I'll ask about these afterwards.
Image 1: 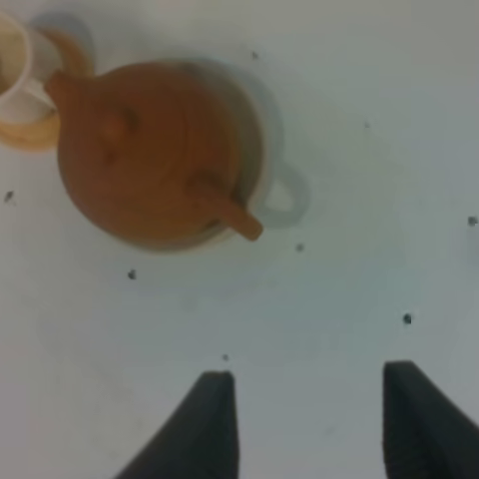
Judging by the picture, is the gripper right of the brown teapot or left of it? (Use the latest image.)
right

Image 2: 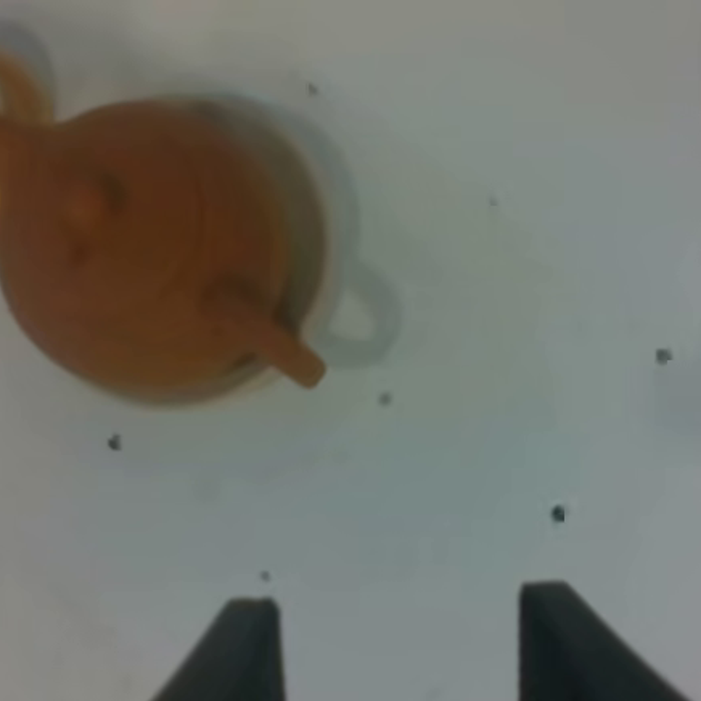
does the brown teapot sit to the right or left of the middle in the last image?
left

